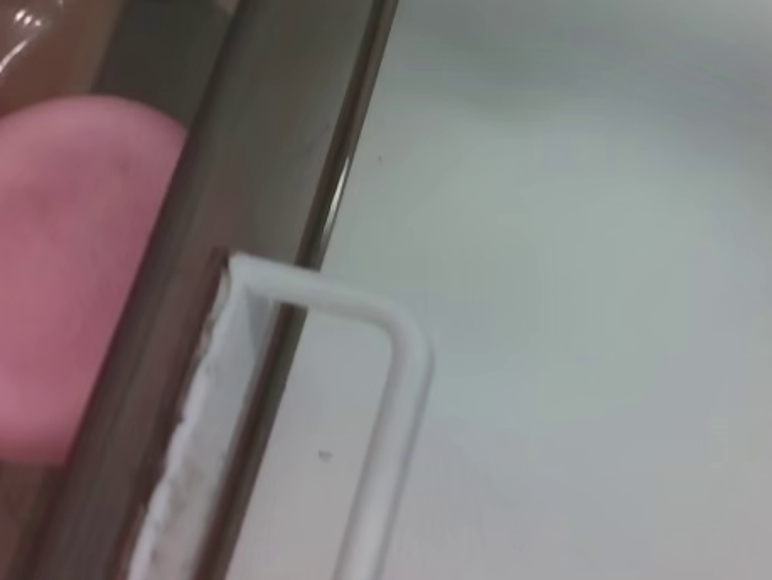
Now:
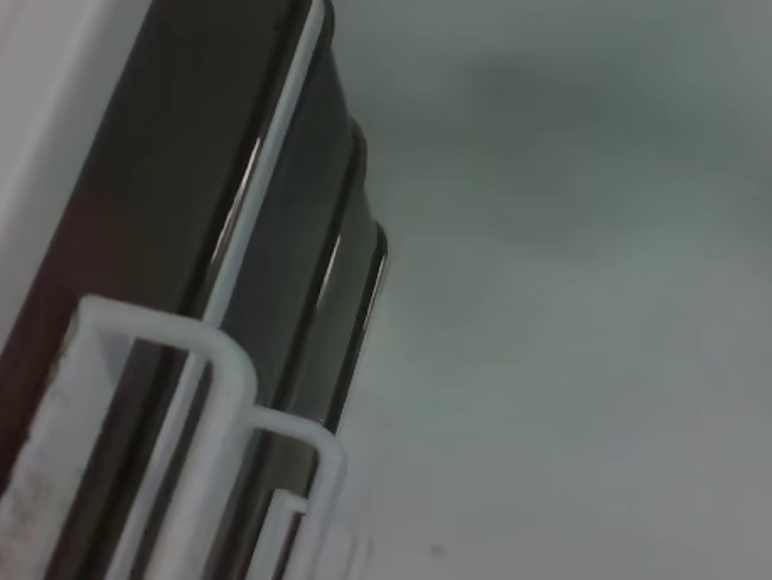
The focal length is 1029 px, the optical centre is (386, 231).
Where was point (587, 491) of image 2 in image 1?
[472, 396]
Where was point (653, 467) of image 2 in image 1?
[537, 372]
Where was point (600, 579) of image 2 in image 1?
[484, 482]
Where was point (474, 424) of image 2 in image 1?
[360, 332]
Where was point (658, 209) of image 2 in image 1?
[548, 115]
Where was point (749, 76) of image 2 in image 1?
out of view
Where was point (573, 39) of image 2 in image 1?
out of view
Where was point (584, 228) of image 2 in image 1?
[473, 134]
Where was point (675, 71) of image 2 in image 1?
out of view
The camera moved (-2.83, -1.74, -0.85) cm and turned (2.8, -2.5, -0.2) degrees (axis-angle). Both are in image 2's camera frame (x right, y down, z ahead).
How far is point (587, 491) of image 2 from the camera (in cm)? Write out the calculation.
In image 1: (472, 396)
Lens distortion: small
Corrected for the turn = (472, 396) rotated by (-2.8, 2.5, 0.2) degrees = (518, 449)
Shift in x = 518 - 587 = -69 px
Pixels from centre = 518 - 386 = 132 px
Depth = (focal length * move right - pixels from centre * move ahead) / shift = (1029 * (-2.83) - 132 * (-0.85)) / (-69) = (-2912.07 - (-112.2)) / (-69) = -2799.87 / (-69) = 40.6 cm
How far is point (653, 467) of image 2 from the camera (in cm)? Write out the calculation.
In image 1: (537, 372)
Lens distortion: small
Corrected for the turn = (537, 372) rotated by (-2.8, 2.5, 0.2) degrees = (584, 425)
Shift in x = 584 - 653 = -69 px
Pixels from centre = 584 - 386 = 198 px
Depth = (focal length * move right - pixels from centre * move ahead) / shift = (1029 * (-2.83) - 198 * (-0.85)) / (-69) = (-2912.07 - (-168.3)) / (-69) = -2743.77 / (-69) = 39.8 cm
